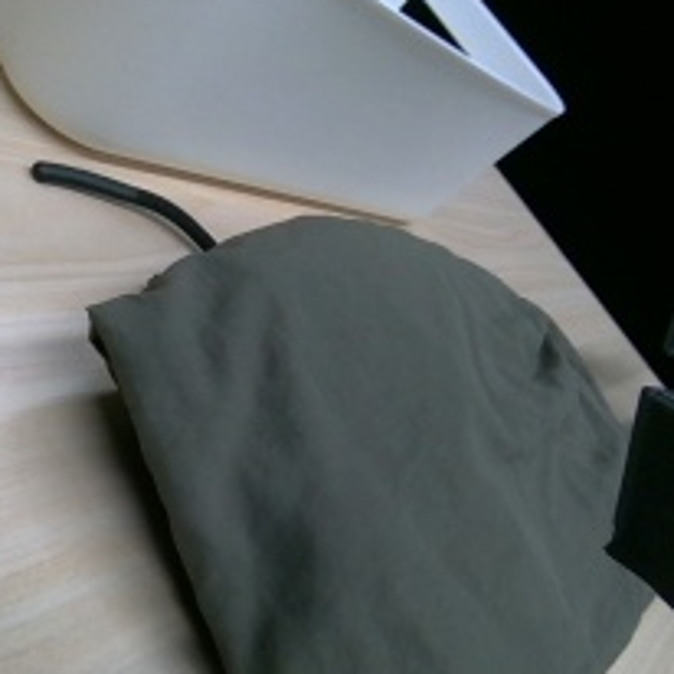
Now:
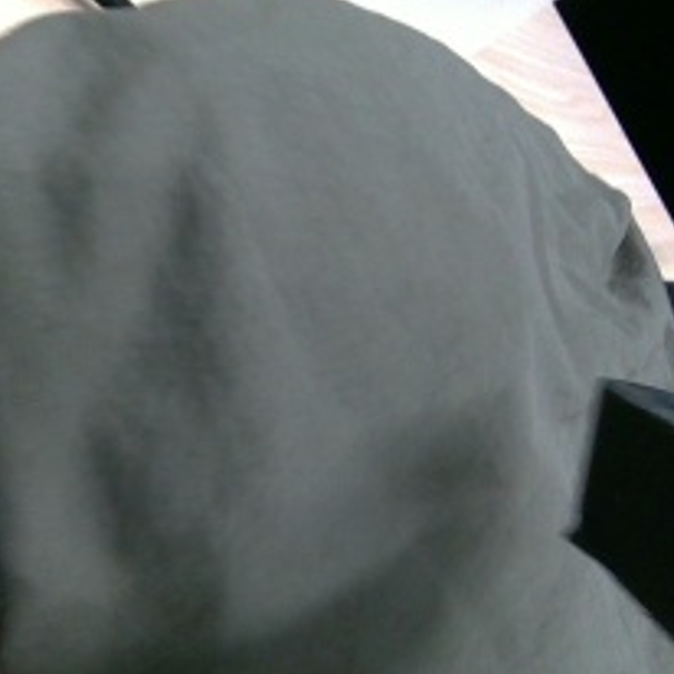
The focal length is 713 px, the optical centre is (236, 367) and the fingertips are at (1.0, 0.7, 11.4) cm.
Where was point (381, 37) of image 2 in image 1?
[360, 238]
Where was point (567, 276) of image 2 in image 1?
[499, 371]
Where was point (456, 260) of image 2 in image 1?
[423, 364]
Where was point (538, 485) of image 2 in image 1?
[491, 496]
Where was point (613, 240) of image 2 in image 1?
[534, 344]
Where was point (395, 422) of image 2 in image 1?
[393, 459]
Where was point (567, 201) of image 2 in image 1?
[497, 321]
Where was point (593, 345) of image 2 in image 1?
[519, 413]
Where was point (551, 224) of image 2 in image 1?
[485, 338]
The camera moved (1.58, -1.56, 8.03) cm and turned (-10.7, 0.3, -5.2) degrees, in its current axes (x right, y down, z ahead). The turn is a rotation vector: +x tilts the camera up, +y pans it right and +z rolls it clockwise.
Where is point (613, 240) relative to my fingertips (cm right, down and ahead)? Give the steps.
Same point in image 1: (534, 344)
Lens distortion: small
Without the rotation = (534, 344) rotated by (10.7, -0.3, 5.2) degrees = (543, 237)
Disparity in x = 543 − 613 = -70 px
Pixels from centre = 543 − 236 = 307 px
Depth = (focal length × move right − pixels from centre × move ahead) ÷ disparity = (713 × 1.58 − 307 × 8.03) ÷ (-70) = (1126.54 − 2465.21) ÷ (-70) = -1338.67 ÷ (-70) = 19.1 cm
Right of the camera = (x − centre x) × depth ÷ focal length = (613 − 236) × 19.1 ÷ 713 = 10.1 cm
Down from the camera = (y − centre y) × depth ÷ focal length = (240 − 367) × 19.1 ÷ 713 = -3.4 cm
Offset = (right, down, depth) − fingertips = (10.1, -3.4, 19.1) − (1.0, 0.7, 11.4) = (9.1, -4.1, 7.7) cm
Between the fingers? no
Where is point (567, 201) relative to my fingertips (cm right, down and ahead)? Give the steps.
Same point in image 1: (497, 321)
Lens distortion: small
Without the rotation = (497, 321) rotated by (10.7, -0.3, 5.2) degrees = (509, 209)
Disparity in x = 509 − 567 = -58 px
Pixels from centre = 509 − 236 = 273 px
Depth = (focal length × move right − pixels from centre × move ahead) ÷ disparity = (713 × 1.58 − 273 × 8.03) ÷ (-58) = (1126.54 − 2192.19) ÷ (-58) = -1065.65 ÷ (-58) = 18.4 cm
Right of the camera = (x − centre x) × depth ÷ focal length = (567 − 236) × 18.4 ÷ 713 = 8.5 cm
Down from the camera = (y − centre y) × depth ÷ focal length = (201 − 367) × 18.4 ÷ 713 = -4.3 cm
Offset = (right, down, depth) − fingertips = (8.5, -4.3, 18.4) − (1.0, 0.7, 11.4) = (7.5, -5.0, 7.0) cm
Between the fingers? no
